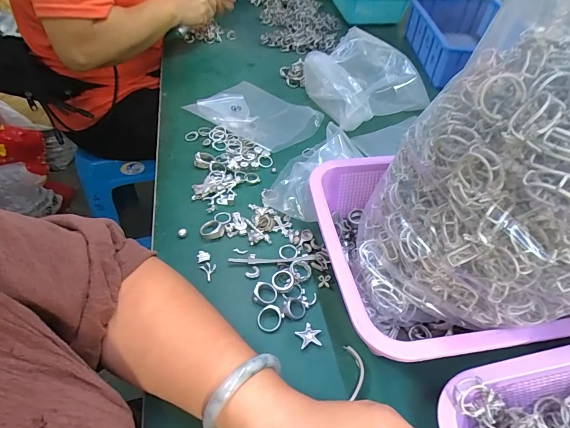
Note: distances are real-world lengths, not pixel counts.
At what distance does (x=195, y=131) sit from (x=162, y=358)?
0.371 m

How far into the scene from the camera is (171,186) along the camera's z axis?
0.466 meters

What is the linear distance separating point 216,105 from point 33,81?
0.384 metres

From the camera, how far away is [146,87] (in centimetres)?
79.1

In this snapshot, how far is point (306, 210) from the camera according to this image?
428mm

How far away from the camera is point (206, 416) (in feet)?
0.781

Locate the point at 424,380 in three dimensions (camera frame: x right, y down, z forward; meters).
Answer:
(0.127, 0.150, 0.321)

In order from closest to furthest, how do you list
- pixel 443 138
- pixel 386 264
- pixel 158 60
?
pixel 443 138 → pixel 386 264 → pixel 158 60

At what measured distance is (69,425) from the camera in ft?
0.607

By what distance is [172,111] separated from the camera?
22.72 inches

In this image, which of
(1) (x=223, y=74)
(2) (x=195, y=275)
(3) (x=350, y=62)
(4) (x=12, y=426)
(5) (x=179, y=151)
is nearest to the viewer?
(4) (x=12, y=426)

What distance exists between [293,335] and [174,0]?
653 mm

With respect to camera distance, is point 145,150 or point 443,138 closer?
point 443,138

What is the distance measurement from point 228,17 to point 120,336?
30.12 inches

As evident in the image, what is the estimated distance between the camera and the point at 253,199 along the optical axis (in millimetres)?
456

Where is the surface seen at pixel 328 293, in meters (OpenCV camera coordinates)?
(0.046, 0.083, 0.374)

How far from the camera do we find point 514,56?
20.4cm

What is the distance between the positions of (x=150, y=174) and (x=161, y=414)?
0.740 meters

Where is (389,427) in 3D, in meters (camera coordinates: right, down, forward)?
(0.061, 0.125, 0.207)

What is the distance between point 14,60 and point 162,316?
0.685m

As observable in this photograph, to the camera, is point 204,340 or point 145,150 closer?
point 204,340

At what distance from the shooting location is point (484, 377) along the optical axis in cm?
25.8

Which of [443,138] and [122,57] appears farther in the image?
[122,57]
